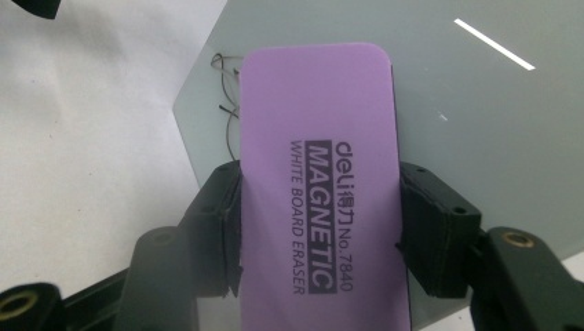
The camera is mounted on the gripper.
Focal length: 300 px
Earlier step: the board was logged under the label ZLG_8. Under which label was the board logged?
The board was logged under the label ZLG_8.

From this vantage point, how far off is the surface at (395, 210)?
About 3.3 inches

How much more depth does the surface at (168, 167) have than the surface at (570, 115)?
About 5.0 inches

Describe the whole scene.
A purple whiteboard eraser sits between two black gripper fingers in the middle of the view. Beneath it is a smooth grey-green board with angled edges, lying on a pale surface. Some thin dark curved lines show beside the eraser, and a bright streak of reflected light is on the board.

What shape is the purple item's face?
It is a rectangle with rounded corners.

Camera-wise, the spot at (226, 90) or the eraser at (320, 193), which is closer?
The eraser

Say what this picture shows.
A black gripper is holding a purple Deli magnetic whiteboard eraser over a grey-green board.

